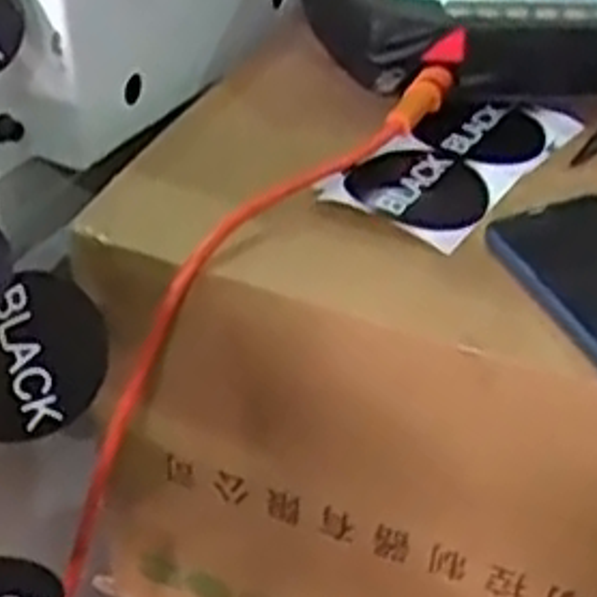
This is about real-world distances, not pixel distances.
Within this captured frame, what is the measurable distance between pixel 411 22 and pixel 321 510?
0.289m

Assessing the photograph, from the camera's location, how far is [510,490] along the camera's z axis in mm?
612

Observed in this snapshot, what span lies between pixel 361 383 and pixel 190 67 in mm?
271

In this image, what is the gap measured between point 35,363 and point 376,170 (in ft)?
0.840

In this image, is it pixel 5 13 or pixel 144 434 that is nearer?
pixel 5 13

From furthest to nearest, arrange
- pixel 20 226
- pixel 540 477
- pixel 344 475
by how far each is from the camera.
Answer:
pixel 20 226 > pixel 344 475 > pixel 540 477

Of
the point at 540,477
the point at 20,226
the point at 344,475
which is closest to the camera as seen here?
the point at 540,477

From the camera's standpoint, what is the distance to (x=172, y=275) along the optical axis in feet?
2.096

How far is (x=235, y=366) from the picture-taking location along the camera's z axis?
65.1cm

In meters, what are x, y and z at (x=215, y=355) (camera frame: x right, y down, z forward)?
(-0.045, 0.031, 0.654)

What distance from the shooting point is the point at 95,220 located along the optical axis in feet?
2.166

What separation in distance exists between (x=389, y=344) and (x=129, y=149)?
26.3 centimetres

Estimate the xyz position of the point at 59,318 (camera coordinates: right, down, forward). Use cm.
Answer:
(-10.3, 0.9, 52.4)

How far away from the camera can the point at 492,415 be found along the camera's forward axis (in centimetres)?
59.2

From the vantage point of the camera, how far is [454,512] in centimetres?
63.8

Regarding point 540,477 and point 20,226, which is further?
point 20,226

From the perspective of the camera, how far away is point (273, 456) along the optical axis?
0.676 m

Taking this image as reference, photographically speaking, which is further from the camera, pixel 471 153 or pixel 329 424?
pixel 471 153

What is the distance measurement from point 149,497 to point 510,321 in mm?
268

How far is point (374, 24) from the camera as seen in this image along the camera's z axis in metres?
0.730

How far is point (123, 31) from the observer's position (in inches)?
28.56

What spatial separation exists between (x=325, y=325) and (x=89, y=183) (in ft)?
0.771

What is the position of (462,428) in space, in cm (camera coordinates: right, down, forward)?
(8.3, 6.6, 60.6)
